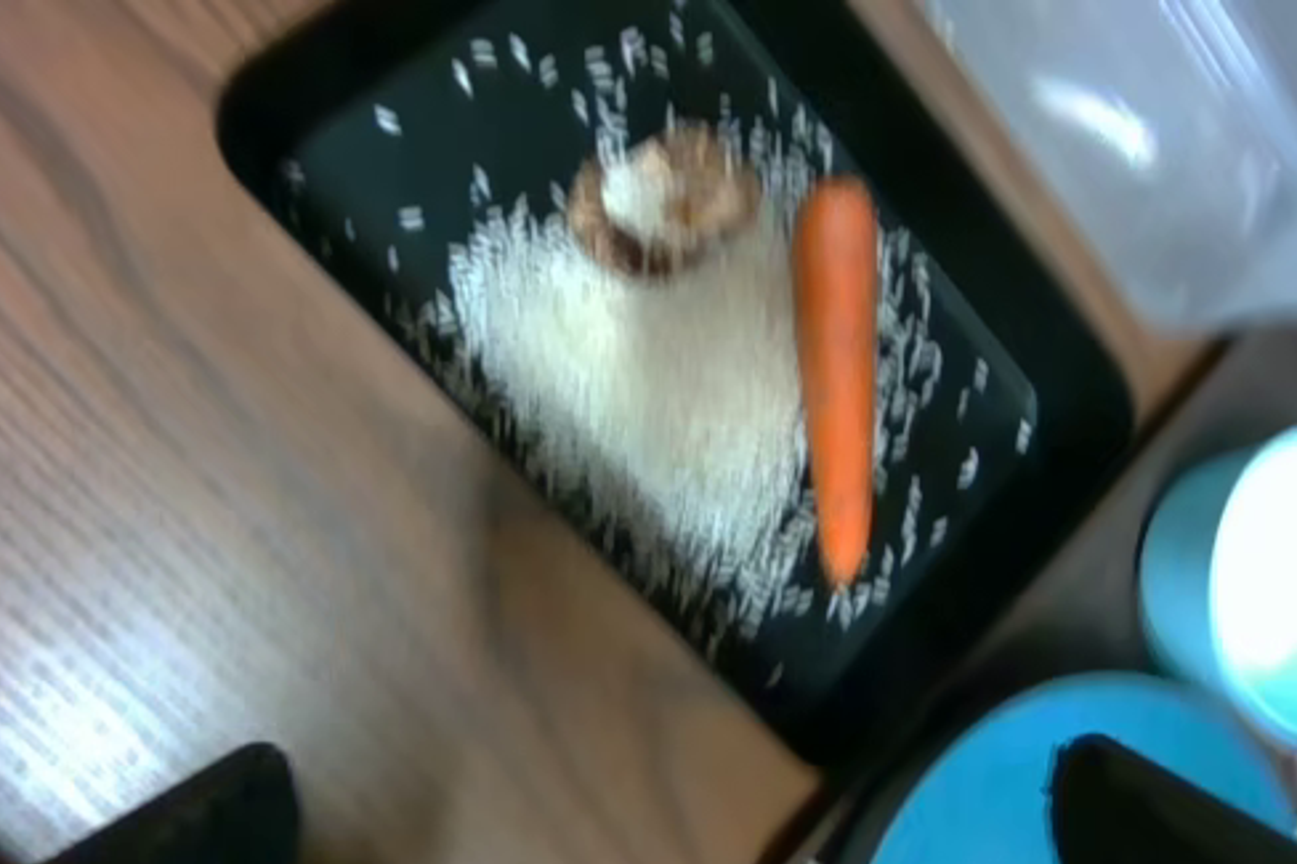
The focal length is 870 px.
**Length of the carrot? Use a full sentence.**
Along its longest axis, the carrot measures 136mm.

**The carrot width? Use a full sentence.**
From the image, the width of the carrot is estimated at 24mm.

